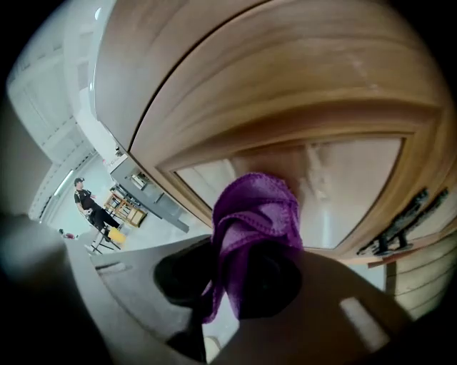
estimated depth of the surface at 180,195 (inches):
6.2
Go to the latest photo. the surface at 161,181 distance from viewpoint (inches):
5.6
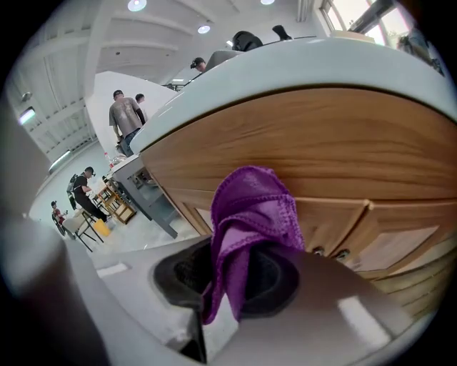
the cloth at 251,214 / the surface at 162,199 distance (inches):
54.8
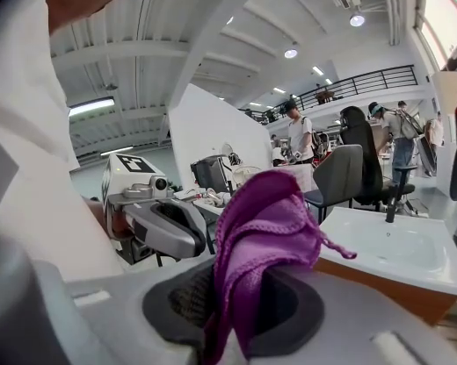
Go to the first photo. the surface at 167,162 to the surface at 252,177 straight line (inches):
3.5
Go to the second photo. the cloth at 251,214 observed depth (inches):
3.5
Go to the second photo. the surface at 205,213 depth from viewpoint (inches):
8.6
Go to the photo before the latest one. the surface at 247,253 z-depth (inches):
2.9
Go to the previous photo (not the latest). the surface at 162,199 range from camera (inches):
46.8
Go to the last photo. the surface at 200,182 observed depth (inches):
112.5
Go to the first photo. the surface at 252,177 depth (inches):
3.8
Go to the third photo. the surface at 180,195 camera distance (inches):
91.1
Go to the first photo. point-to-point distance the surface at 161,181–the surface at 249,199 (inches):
5.0
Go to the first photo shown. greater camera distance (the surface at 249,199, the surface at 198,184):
surface at 198,184
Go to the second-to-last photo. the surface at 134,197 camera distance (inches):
25.2
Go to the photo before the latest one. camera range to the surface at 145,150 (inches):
6.1
